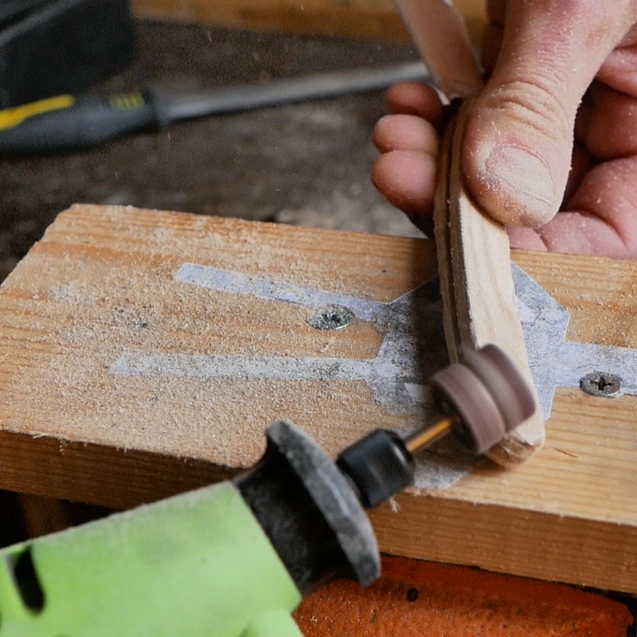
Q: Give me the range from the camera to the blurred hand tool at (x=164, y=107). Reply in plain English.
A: In camera coordinates, the blurred hand tool at (x=164, y=107) has a depth of 0.715 m.
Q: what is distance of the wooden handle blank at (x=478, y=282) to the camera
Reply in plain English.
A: From the lens, the wooden handle blank at (x=478, y=282) is about 0.324 m away.
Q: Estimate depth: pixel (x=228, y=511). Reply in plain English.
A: Pixel (x=228, y=511) sits 0.250 m from the camera.
